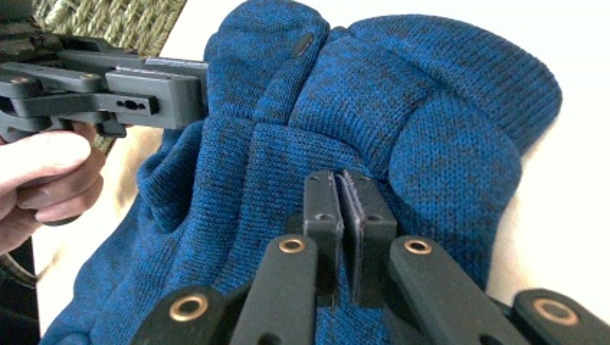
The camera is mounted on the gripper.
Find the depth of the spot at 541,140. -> It's about 84 mm away.
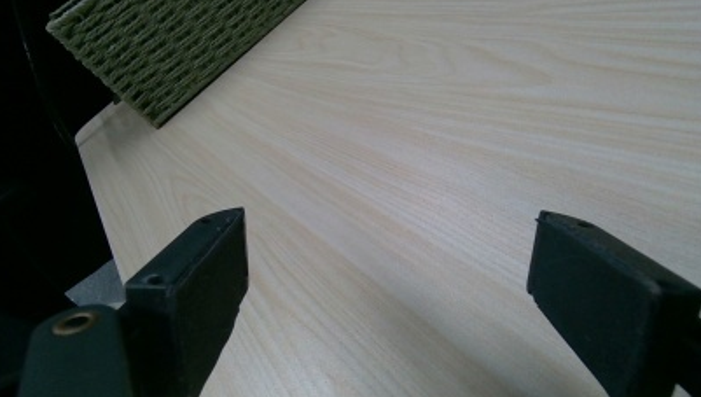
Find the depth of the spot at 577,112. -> It's about 168 mm away.
